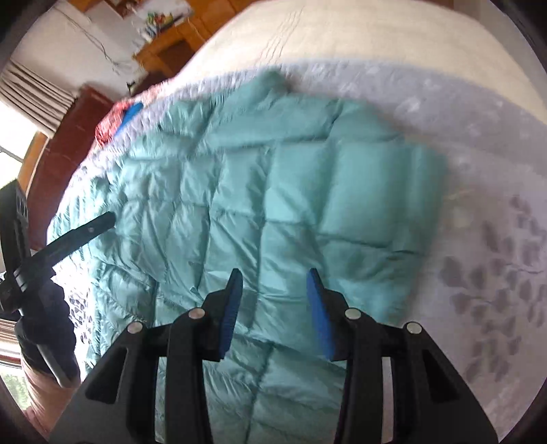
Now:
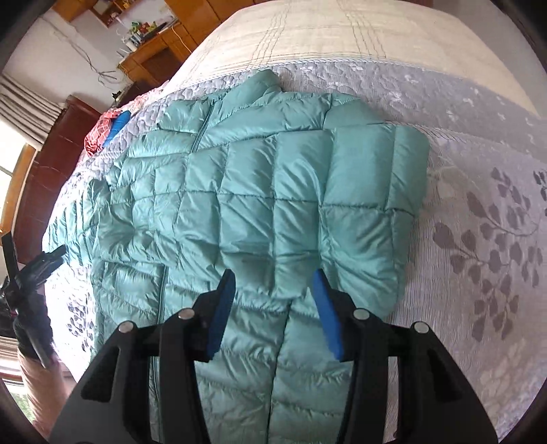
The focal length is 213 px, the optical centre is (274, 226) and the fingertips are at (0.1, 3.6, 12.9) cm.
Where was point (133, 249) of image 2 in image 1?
[125, 257]
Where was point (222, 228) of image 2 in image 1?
[209, 247]
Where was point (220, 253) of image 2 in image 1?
[204, 275]
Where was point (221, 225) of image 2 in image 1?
[209, 243]
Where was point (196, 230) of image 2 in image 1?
[185, 245]
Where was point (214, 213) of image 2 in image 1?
[204, 229]
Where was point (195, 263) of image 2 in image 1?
[181, 282]
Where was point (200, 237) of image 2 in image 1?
[187, 255]
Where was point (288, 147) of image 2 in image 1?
[284, 160]
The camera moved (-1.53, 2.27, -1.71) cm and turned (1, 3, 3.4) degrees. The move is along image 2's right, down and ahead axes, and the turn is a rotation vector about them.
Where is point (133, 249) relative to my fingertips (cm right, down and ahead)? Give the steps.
Match in image 1: (125, 257)
Lens distortion: too large to triangulate
Depth by eye ≈ 24.2 cm
Right of the camera ≈ -19.2 cm
Down from the camera ≈ 3.2 cm
From the fingertips = (right, down, depth) − fingertips = (-19.2, 3.2, 24.2) − (0.1, 3.6, 12.9) = (-19.3, -0.4, 11.3) cm
Would closing now pinch that exact spot? no
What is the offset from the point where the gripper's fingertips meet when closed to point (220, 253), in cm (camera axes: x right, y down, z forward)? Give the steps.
Match in image 1: (204, 275)
Lens distortion: small
With the camera's turn undone = (204, 275) rotated by (-1, -3, -3.4) degrees = (194, 284)
Shift in y = 284 − 253 = 31 px
Pixels from centre = 284 − 226 = 58 px
Depth = (focal length × move down − pixels from centre × move ahead) / shift = (213 × 2.27 − 58 × (-1.71)) / 31 = (483.51 − (-99.18)) / 31 = 582.69 / 31 = 18.8 cm
Right of the camera ≈ -4.9 cm
Down from the camera ≈ 2.5 cm
From the fingertips = (right, down, depth) − fingertips = (-4.9, 2.5, 18.8) − (0.1, 3.6, 12.9) = (-5.0, -1.1, 5.9) cm
Would closing now pinch that exact spot? no
